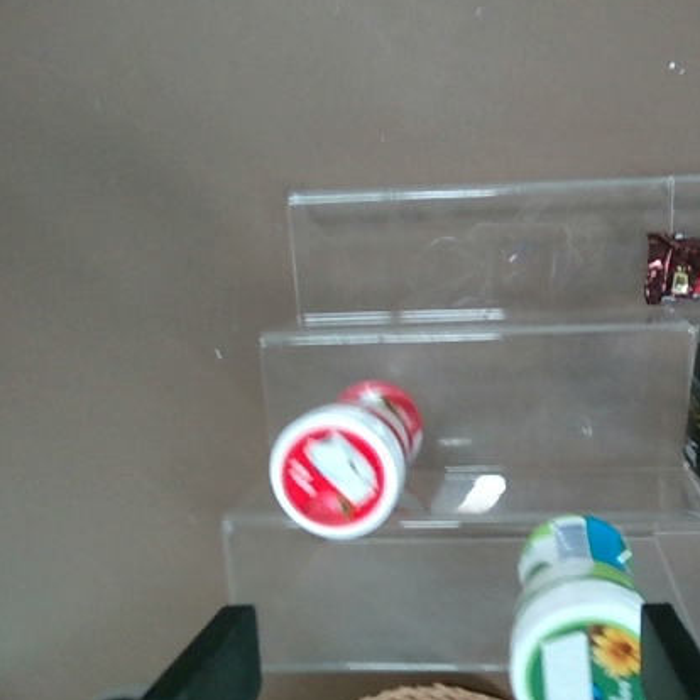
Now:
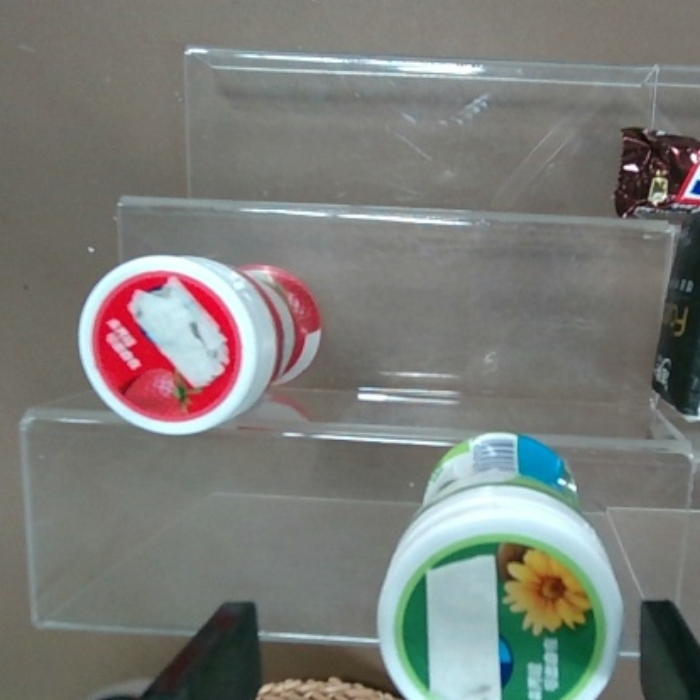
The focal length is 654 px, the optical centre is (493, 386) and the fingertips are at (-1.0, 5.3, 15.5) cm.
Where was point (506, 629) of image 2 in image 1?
[596, 678]
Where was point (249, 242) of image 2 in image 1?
[361, 364]
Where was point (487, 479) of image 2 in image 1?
[572, 570]
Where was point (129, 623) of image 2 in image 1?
[307, 662]
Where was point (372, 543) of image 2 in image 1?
[481, 597]
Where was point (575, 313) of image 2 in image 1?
[619, 397]
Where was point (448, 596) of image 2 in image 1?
[557, 659]
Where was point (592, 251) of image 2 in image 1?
[629, 349]
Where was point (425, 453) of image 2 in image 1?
[516, 532]
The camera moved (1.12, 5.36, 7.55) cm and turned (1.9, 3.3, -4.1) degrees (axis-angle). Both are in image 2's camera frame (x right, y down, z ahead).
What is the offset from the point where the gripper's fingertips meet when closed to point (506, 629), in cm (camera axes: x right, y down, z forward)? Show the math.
Same point in image 1: (596, 678)
Lens distortion: small
With the camera's turn undone = (596, 678) rotated by (-1.9, -3.3, 4.1) degrees = (537, 708)
Parallax in y = 708 - 629 = 79 px
Pixels from centre = 708 - 386 = 322 px
Depth = (focal length × move down - pixels from centre × move ahead) / parallax = (654 × 5.36 - 322 × 7.55) / 79 = (3505.44 - 2431.1) / 79 = 1074.34 / 79 = 13.6 cm
Right of the camera = (x - centre x) × depth / focal length = (506 - 493) × 13.6 / 654 = 0.3 cm
Down from the camera = (y - centre y) × depth / focal length = (629 - 386) × 13.6 / 654 = 5.1 cm
Offset = (right, down, depth) - fingertips = (0.3, 5.1, 13.6) - (-1.0, 5.3, 15.5) = (1.3, -0.2, -1.9) cm
Is that point where the fingertips would close? yes
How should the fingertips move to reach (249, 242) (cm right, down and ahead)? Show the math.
Same point in image 1: (361, 364)
Lens distortion: small
With the camera's turn undone = (361, 364) rotated by (-1.9, -3.3, 4.1) degrees = (323, 375)
Parallax in y = 375 - 242 = 133 px
Pixels from centre = 375 - 386 = -11 px
Depth = (focal length × move down - pixels from centre × move ahead) / parallax = (654 × 5.36 - (-11) × 7.55) / 133 = (3505.44 - (-83.05)) / 133 = 3588.49 / 133 = 27.0 cm
Right of the camera = (x - centre x) × depth / focal length = (249 - 493) × 27.0 / 654 = -10.1 cm
Down from the camera = (y - centre y) × depth / focal length = (242 - 386) × 27.0 / 654 = -5.9 cm
Offset = (right, down, depth) - fingertips = (-10.1, -5.9, 27.0) - (-1.0, 5.3, 15.5) = (-9.1, -11.2, 11.5) cm
Is that point where the fingertips would close? no
